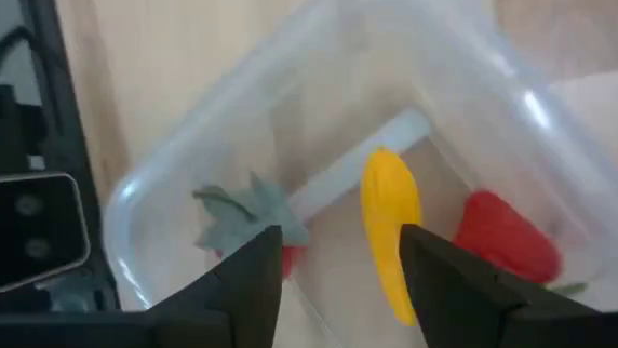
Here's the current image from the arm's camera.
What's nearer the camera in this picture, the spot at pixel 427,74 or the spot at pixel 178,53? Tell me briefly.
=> The nearer one is the spot at pixel 427,74.
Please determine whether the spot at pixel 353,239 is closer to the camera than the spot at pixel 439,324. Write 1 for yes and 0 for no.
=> 0
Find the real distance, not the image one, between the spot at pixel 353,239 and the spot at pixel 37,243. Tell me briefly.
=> ~12.7 cm
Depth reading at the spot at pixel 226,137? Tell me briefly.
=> The spot at pixel 226,137 sits about 14.6 cm away.
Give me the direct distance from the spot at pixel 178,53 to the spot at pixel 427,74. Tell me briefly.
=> My estimate is 10.0 cm.
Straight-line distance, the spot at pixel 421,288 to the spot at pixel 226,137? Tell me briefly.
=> About 9.6 cm apart.
